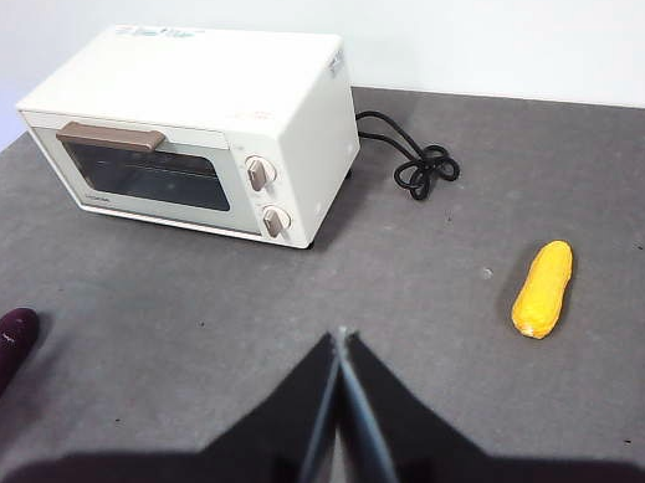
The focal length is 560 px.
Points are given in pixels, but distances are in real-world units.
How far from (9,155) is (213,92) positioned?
55.5 centimetres

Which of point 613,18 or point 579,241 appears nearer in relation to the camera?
point 579,241

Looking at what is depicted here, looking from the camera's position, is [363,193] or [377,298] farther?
[363,193]

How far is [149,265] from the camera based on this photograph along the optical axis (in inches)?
30.13

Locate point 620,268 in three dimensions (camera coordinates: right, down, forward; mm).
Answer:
(344, 32, 638)

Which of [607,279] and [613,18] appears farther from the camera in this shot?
[613,18]

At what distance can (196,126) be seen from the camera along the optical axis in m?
0.607

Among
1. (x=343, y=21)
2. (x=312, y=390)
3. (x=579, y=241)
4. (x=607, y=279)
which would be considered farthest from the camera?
(x=343, y=21)

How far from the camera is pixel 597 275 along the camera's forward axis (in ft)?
2.092

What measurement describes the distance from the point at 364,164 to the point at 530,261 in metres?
0.290

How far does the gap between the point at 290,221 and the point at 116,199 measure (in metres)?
0.270

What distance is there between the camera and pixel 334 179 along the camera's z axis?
0.743m

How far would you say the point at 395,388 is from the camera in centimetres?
10.1

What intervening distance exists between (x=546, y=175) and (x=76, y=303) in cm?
64.7

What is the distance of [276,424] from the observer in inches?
3.43

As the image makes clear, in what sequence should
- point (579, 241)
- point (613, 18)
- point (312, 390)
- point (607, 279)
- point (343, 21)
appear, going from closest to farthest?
point (312, 390) < point (607, 279) < point (579, 241) < point (613, 18) < point (343, 21)

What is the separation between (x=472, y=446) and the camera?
0.282 ft

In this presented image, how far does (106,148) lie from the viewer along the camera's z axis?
2.301ft

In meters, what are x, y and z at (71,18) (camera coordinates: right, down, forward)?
(-0.481, -0.431, 1.099)

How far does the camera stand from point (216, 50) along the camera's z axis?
0.715m

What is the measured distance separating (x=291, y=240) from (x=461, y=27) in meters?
0.433

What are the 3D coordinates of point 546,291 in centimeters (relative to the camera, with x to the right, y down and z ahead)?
(23.8, 5.3, 59.0)

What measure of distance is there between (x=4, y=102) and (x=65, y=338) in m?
0.954
